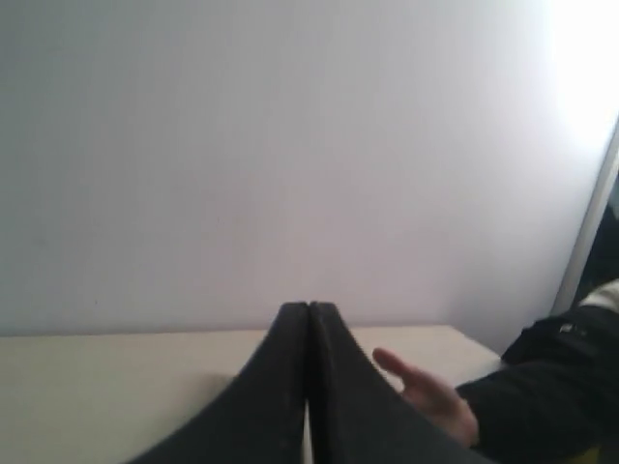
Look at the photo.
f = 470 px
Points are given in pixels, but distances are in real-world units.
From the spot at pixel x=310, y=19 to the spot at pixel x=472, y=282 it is 0.72 m.
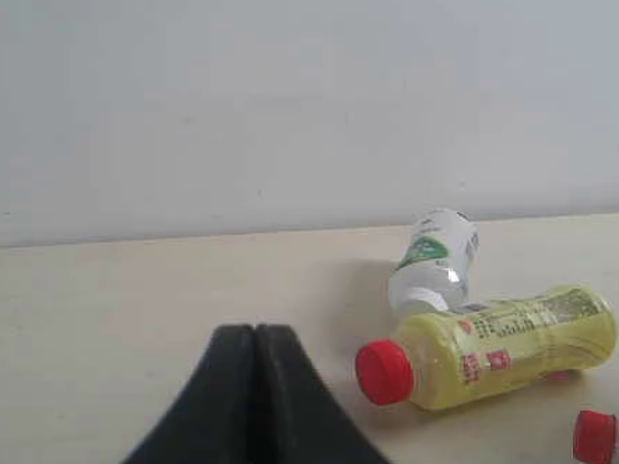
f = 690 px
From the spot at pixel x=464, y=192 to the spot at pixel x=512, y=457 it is 0.42 m.
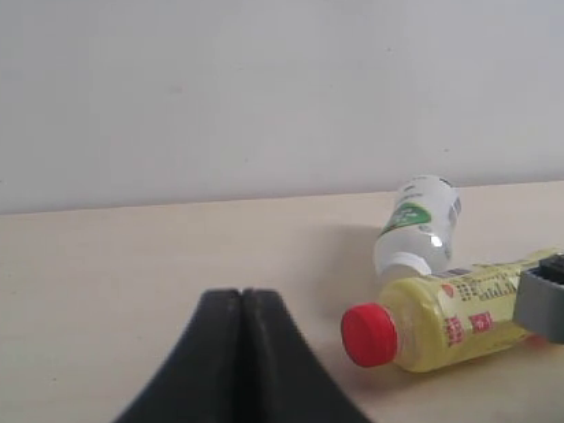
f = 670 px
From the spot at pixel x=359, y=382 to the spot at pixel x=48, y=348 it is 0.22 m.
